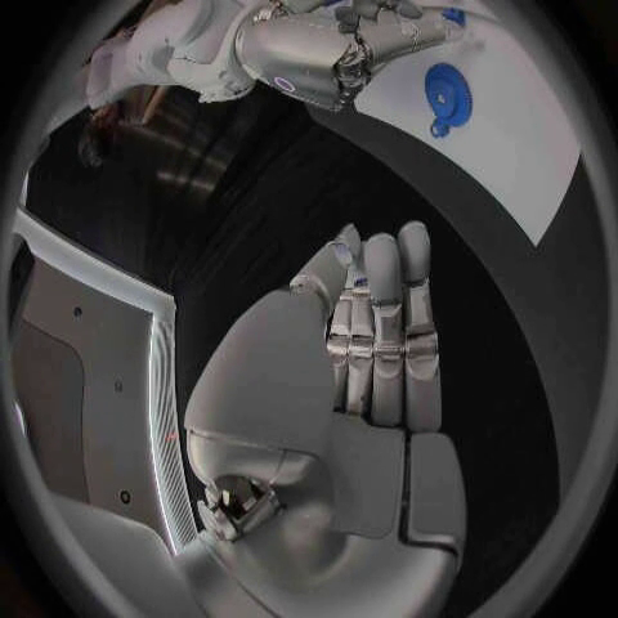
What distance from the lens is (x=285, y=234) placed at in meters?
0.734

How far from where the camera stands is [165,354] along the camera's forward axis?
1.042 meters

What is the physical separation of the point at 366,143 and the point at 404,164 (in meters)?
0.129

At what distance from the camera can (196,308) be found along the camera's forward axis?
1.035m

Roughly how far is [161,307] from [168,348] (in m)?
0.297

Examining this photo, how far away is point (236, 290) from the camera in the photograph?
84.5cm

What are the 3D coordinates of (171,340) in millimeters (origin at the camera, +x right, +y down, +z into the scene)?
(-1105, 194, 1118)

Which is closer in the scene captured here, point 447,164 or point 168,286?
point 447,164

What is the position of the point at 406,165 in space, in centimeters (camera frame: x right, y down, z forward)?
(18.7, -23.0, 27.6)

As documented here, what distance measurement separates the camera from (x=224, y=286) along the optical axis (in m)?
0.906

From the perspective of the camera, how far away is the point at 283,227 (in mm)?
747

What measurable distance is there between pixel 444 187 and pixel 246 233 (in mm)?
894

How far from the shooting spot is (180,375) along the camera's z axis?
1.002m

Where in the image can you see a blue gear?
(443, 94)

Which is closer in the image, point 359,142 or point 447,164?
point 447,164

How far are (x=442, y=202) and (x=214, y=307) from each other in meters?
1.059

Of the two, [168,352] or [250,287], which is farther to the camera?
[168,352]

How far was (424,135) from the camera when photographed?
177mm
